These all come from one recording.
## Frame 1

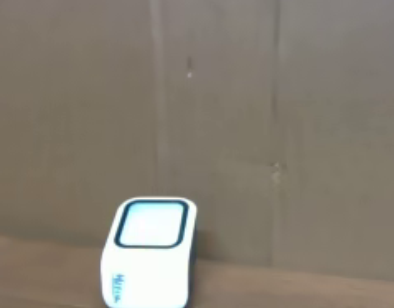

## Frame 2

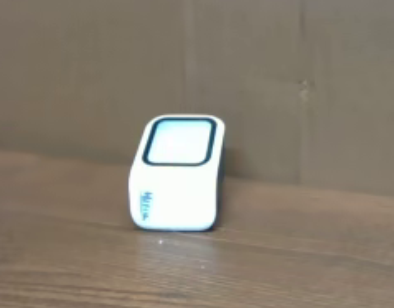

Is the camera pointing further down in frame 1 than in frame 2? no
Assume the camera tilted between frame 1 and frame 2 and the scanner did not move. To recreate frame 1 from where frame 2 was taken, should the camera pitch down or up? up
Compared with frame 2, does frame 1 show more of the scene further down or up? up
